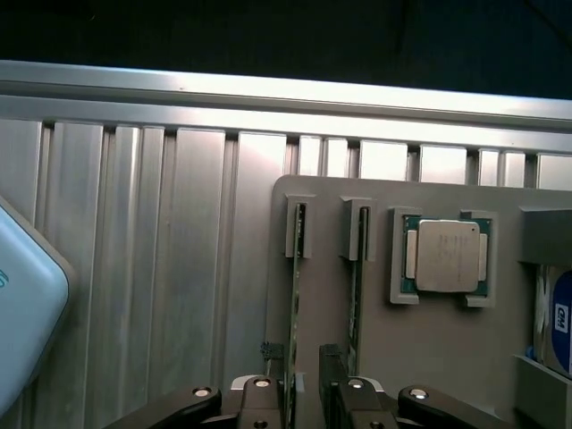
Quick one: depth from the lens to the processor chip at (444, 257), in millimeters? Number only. 208
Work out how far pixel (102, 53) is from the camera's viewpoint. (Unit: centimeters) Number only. 106.1
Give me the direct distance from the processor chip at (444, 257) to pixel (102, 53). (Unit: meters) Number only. 1.196
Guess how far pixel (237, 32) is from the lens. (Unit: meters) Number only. 1.079
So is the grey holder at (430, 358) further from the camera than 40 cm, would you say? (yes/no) No
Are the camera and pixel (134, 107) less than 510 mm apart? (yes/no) Yes
